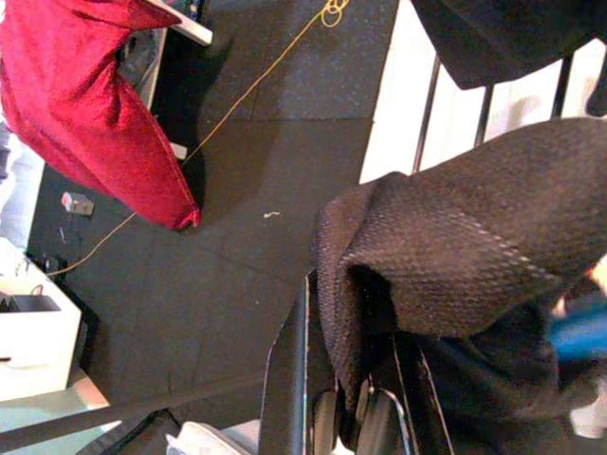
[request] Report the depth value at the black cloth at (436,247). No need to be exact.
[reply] 6 cm.
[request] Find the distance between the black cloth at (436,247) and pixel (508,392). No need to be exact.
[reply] 7 cm.
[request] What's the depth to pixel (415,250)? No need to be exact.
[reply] 6 cm.
